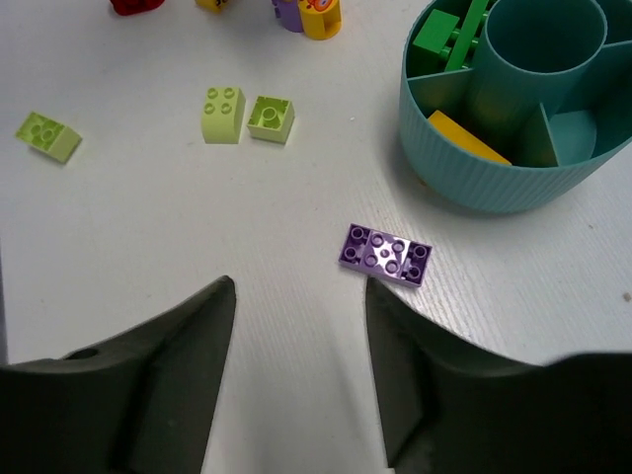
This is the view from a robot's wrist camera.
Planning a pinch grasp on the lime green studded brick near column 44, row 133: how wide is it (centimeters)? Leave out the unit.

3

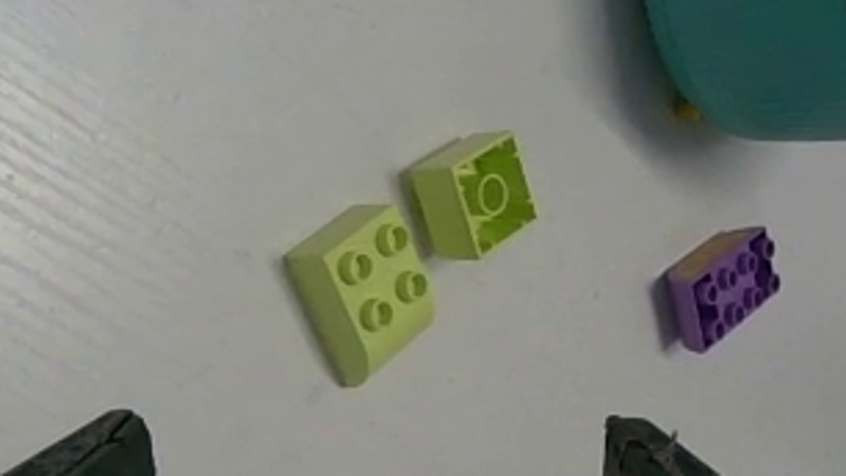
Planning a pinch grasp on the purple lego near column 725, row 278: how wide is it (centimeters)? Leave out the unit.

3

